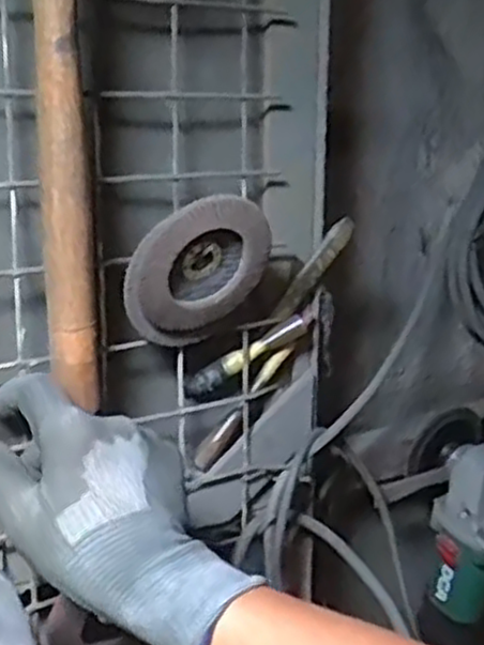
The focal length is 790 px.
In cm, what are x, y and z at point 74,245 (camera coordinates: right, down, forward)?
(-9.4, -4.3, 44.0)

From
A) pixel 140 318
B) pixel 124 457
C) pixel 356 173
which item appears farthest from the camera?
pixel 356 173

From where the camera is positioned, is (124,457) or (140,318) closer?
(124,457)

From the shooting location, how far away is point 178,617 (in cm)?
38.6

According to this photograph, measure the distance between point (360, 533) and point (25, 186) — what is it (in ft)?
1.82

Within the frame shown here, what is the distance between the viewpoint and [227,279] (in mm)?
517

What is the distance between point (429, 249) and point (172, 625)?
507 mm

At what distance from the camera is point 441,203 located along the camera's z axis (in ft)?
2.58

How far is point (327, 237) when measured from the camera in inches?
23.35

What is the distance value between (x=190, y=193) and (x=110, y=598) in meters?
0.27

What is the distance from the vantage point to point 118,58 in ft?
1.61

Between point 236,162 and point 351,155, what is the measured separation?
19.2 centimetres

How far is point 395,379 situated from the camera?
2.679ft

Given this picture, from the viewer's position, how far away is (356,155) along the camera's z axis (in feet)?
2.29

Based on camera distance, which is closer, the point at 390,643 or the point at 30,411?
the point at 390,643

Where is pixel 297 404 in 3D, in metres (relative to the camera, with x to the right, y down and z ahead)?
(0.042, 0.063, 0.616)

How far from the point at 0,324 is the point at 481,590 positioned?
0.52 metres

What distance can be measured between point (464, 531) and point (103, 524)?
0.43m

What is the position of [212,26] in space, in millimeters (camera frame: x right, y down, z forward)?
(-20, -199, 521)

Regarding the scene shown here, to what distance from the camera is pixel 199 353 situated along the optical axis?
0.56 m

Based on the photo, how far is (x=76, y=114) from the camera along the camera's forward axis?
0.42 meters

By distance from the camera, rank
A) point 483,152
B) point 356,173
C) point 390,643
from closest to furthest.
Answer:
1. point 390,643
2. point 356,173
3. point 483,152

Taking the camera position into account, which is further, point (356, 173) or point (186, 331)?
point (356, 173)
